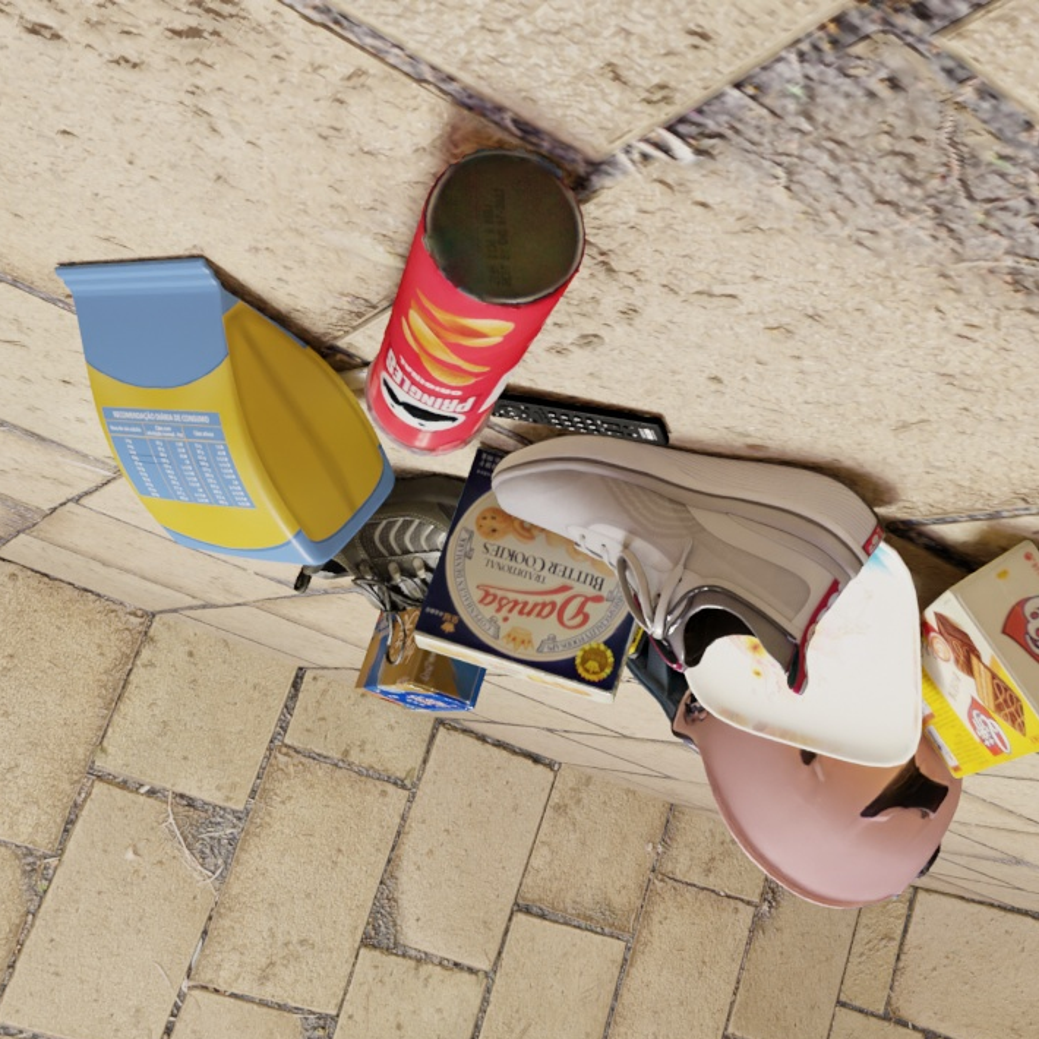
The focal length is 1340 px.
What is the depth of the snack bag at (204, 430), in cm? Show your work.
Edge pixels: (58, 265), (341, 548)
Real size parallel to the image plane ≈ 25.7 cm
Size in the image = √((341 - 58)² + (548 - 265)²) = 400 px
Distance = focal length × real size / size in the image = 1340 × 25.7 / 400 = 86.1 cm
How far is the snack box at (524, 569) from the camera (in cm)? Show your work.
Edge pixels: (438, 561), (640, 633)
Real size parallel to the image plane ≈ 14.9 cm
Size in the image = √((640 - 438)² + (633 - 561)²) = 214 px
Distance = focal length × real size / size in the image = 1340 × 14.9 / 214 = 93.3 cm
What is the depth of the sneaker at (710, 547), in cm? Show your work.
Edge pixels: (492, 475), (877, 550)
Real size parallel to the image plane ≈ 24.5 cm
Size in the image = √((877 - 492)² + (550 - 475)²) = 392 px
Distance = focal length × real size / size in the image = 1340 × 24.5 / 392 = 83.8 cm
